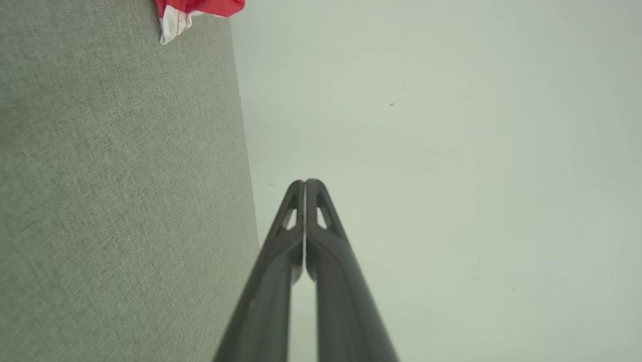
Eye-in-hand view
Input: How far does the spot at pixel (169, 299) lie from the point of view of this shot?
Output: Its depth is about 23.7 centimetres.
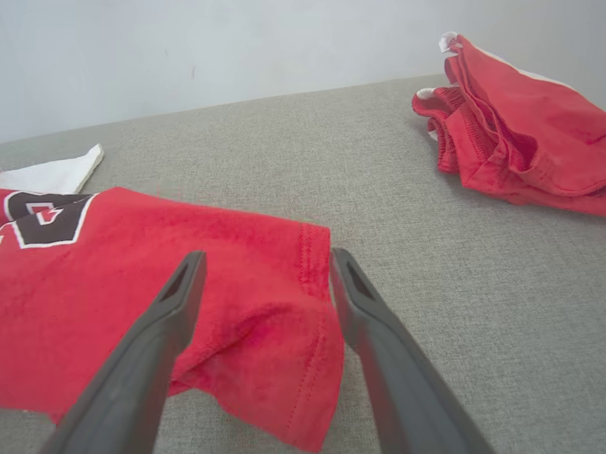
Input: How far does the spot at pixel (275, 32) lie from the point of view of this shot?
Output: Its depth is about 49.0 centimetres.
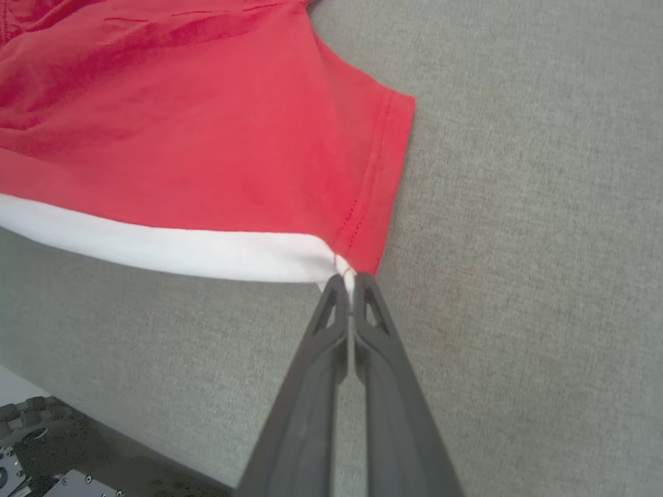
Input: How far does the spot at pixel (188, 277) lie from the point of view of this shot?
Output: Its depth is about 19.7 centimetres.
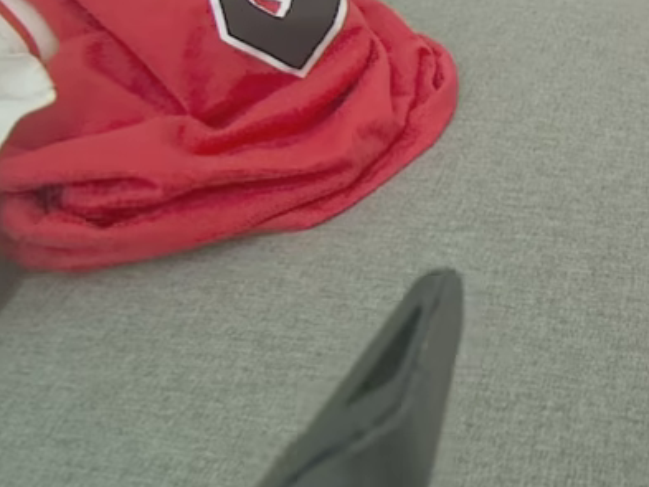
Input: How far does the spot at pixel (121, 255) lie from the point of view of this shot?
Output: Its depth is about 26.3 centimetres.
